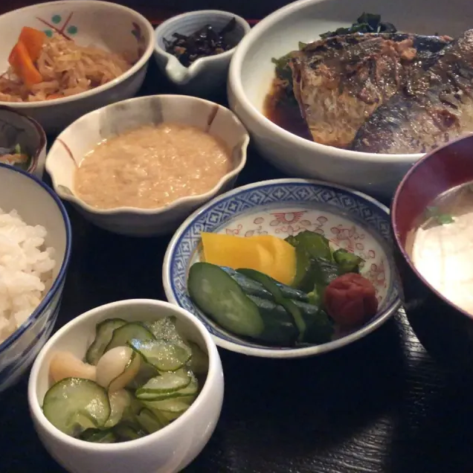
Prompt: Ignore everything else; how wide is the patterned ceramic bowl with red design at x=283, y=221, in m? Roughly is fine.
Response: 0.11 m

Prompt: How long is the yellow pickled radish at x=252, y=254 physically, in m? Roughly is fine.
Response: 0.05 m

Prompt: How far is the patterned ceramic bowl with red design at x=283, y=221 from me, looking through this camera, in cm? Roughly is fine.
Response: 42 cm

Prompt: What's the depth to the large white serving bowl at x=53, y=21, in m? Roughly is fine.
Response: 0.56 m

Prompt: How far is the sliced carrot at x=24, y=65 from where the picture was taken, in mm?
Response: 515 mm

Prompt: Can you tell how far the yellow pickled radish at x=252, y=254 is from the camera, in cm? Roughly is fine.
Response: 39 cm

